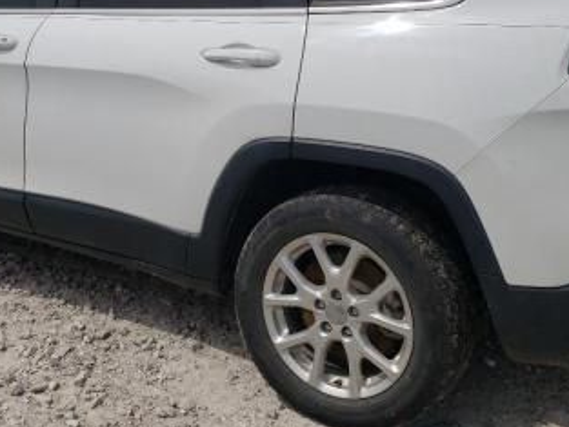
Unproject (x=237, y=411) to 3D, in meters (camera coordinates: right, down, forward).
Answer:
(-0.16, 0.67, 3.09)

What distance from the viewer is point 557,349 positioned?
2.63m

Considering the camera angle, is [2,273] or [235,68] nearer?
[235,68]

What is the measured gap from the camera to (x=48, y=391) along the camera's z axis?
10.4 feet

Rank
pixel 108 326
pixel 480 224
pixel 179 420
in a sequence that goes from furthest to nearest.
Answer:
1. pixel 108 326
2. pixel 179 420
3. pixel 480 224

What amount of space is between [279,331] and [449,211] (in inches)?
29.7

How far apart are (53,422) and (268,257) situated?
0.90m

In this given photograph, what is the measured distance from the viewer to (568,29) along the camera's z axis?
93.9 inches

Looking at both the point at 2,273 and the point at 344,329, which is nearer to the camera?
the point at 344,329

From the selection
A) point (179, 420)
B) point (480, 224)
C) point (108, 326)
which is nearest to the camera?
point (480, 224)

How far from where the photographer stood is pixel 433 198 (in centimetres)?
274

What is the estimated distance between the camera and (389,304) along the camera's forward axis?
282cm

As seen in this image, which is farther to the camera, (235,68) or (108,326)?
(108,326)

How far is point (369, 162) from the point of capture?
2.67 metres

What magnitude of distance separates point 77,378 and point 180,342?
1.47 ft

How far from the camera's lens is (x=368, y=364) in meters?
2.93

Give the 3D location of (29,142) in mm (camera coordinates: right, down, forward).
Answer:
(-978, -273, 3404)

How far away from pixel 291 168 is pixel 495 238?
0.73m

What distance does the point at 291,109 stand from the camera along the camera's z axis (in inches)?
109

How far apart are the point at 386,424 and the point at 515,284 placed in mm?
633

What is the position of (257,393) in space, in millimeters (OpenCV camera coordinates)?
(-97, 630, 3203)

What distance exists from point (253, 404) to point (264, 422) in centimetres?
12

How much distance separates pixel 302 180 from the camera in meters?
3.00
